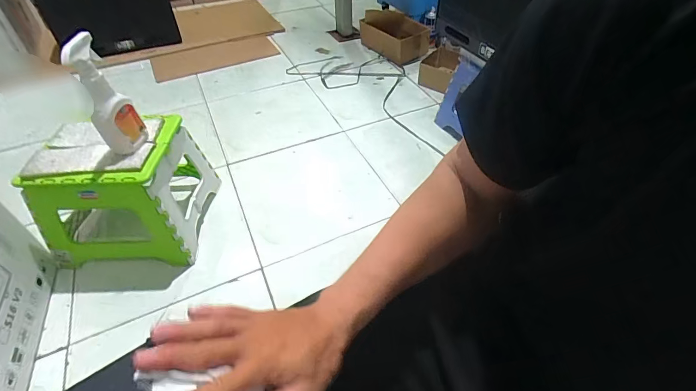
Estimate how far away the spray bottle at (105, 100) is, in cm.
73.0
